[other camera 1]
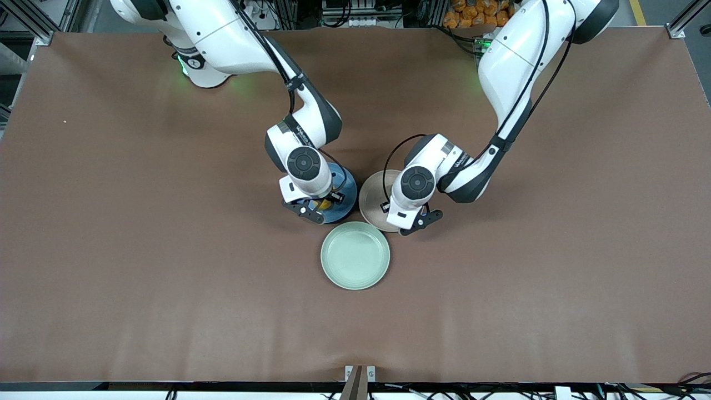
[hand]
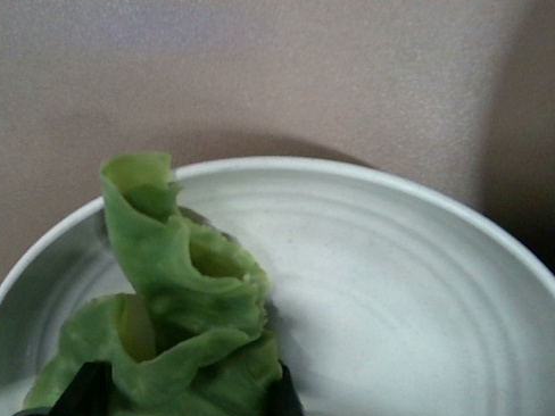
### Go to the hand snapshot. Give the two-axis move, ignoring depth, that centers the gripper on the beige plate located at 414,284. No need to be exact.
Right: 7 cm, then up: 5 cm

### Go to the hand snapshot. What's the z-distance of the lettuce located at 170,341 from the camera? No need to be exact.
Approximately 13 cm

